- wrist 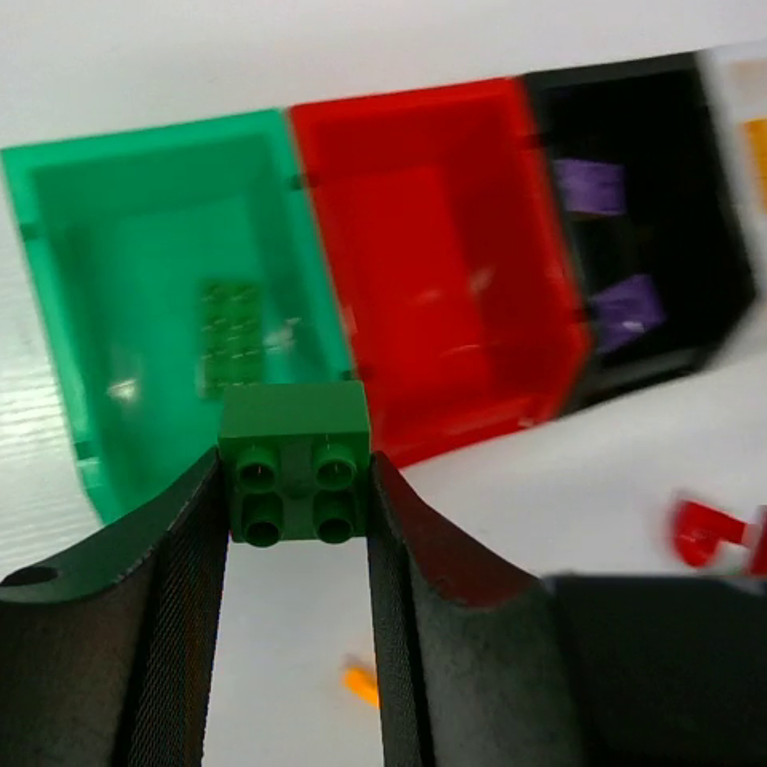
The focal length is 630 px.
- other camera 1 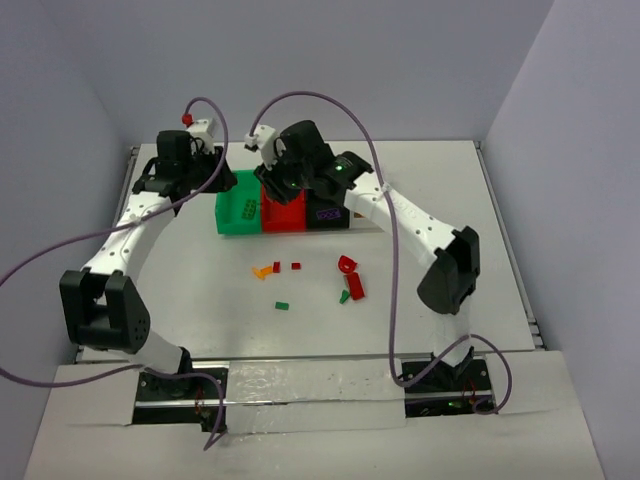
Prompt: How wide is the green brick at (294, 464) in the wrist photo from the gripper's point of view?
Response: Approx. 0.030 m

